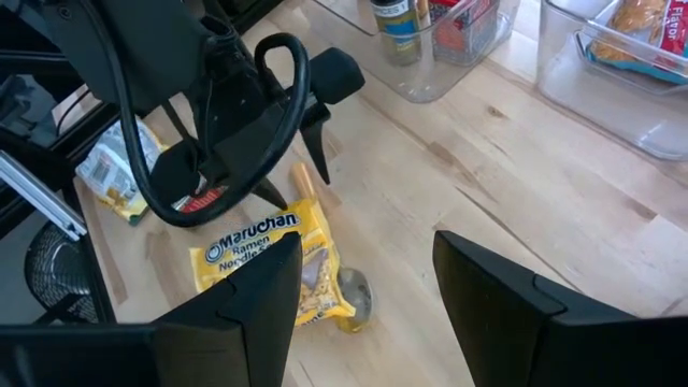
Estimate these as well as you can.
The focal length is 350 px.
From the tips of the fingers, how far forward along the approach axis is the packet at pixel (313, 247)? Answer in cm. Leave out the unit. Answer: 18.1
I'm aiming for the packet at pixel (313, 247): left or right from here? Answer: left
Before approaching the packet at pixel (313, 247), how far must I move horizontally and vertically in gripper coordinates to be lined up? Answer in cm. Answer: 3.7 left and 10.3 down
